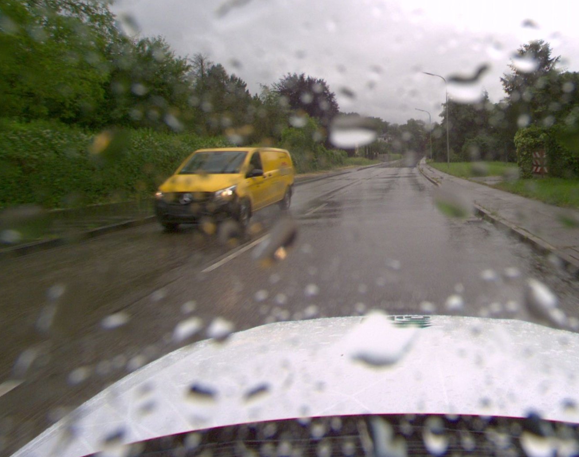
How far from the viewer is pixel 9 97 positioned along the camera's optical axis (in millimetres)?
15124

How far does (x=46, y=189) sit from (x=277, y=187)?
667cm

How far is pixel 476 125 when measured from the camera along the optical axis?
66740 mm

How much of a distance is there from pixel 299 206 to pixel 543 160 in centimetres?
1263

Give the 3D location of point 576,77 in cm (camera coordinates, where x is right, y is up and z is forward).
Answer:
(1169, 595, 1485)

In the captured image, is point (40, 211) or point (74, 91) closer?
point (40, 211)

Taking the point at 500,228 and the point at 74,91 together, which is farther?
the point at 74,91

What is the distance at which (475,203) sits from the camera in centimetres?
1174

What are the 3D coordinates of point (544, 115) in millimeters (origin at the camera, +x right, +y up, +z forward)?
(10995, 4636, 16237)

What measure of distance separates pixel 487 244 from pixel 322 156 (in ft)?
140

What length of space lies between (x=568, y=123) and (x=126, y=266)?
15.5 meters

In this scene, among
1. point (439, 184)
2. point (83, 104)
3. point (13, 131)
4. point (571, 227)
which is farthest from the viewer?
point (439, 184)

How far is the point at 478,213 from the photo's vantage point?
1050cm

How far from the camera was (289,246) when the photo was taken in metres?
7.96

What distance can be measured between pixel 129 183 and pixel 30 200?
11.9 ft

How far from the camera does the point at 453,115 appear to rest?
6808cm

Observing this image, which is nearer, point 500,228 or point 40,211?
point 500,228

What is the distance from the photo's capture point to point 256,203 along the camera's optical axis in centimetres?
1089

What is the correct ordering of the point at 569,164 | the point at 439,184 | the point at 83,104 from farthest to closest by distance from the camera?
the point at 439,184
the point at 83,104
the point at 569,164

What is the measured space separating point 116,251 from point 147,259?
1.22 m

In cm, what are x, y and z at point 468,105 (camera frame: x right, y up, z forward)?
(3035, 2014, 6637)

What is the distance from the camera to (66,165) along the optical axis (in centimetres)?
1468

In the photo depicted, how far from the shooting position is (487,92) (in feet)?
214
